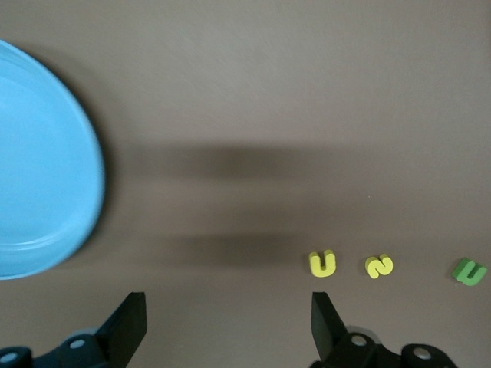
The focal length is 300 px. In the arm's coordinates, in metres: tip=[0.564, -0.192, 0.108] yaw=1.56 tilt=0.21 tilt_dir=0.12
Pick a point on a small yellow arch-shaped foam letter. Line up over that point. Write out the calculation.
Small yellow arch-shaped foam letter: at (319, 270)
Going straight down, the gripper lands at: (233, 218)
Offset right in the image ≈ 0.082 m
Offset up in the image ≈ -0.051 m
Image right, in the arm's axes = (cos(yaw), sin(yaw)) = (cos(1.56), sin(1.56)) = (0.011, 1.000)
Image up, in the arm's axes = (-sin(yaw), cos(yaw)) = (-1.000, 0.011)
Move = offset right × image right + offset up × image up = 0.082 × (0.011, 1.000) + (-0.051) × (-1.000, 0.011) = (0.052, 0.081) m
Target = tip + move = (0.564, -0.192) + (0.052, 0.081) = (0.616, -0.111) m
Distance to move = √(0.052² + 0.081²) = 0.096 m
Lined up before the move (within 0.02 m)? 0.096 ≥ 0.02, so no
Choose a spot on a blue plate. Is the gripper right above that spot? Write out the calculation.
Blue plate: at (51, 166)
Going straight down, the gripper lands at: (233, 218)
Offset right in the image ≈ -0.152 m
Offset up in the image ≈ 0.054 m
Image right, in the arm's axes = (cos(yaw), sin(yaw)) = (cos(1.56), sin(1.56)) = (0.011, 1.000)
Image up, in the arm's axes = (-sin(yaw), cos(yaw)) = (-1.000, 0.011)
Move = offset right × image right + offset up × image up = -0.152 × (0.011, 1.000) + 0.054 × (-1.000, 0.011) = (-0.056, -0.151) m
Target = tip + move = (0.564, -0.192) + (-0.056, -0.151) = (0.508, -0.343) m
Distance to move = √((-0.056)² + (-0.151)²) = 0.161 m
Lined up (within 0.02 m)? 0.161 ≥ 0.02, so no
